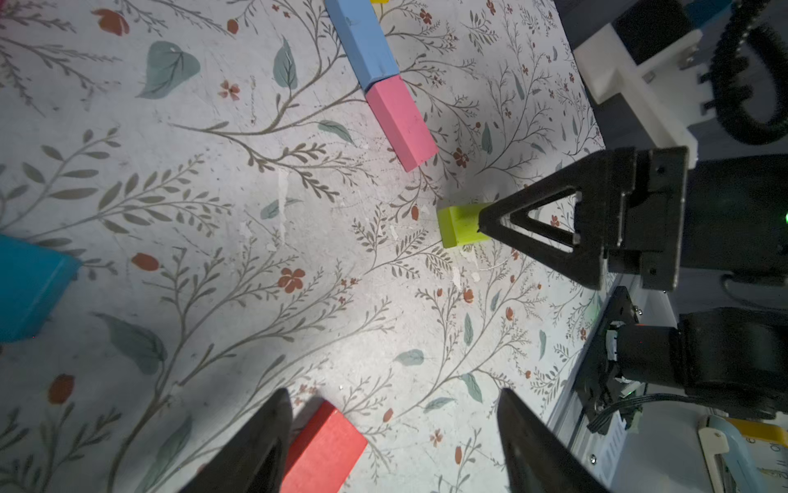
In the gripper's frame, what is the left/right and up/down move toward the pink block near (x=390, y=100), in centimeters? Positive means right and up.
-0.2, +8.6

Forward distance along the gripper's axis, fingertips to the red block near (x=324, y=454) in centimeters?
1.6

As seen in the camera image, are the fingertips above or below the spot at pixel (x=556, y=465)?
above

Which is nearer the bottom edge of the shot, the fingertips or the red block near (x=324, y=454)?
the red block near (x=324, y=454)

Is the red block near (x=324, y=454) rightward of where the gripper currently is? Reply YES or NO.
NO

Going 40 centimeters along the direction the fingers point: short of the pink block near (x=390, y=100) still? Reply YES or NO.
NO

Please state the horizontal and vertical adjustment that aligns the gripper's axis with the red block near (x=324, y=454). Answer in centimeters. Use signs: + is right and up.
-3.4, -6.0

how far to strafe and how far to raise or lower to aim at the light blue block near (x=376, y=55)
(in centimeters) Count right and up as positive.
-1.2, +11.2

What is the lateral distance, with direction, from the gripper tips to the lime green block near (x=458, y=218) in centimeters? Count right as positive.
+5.1

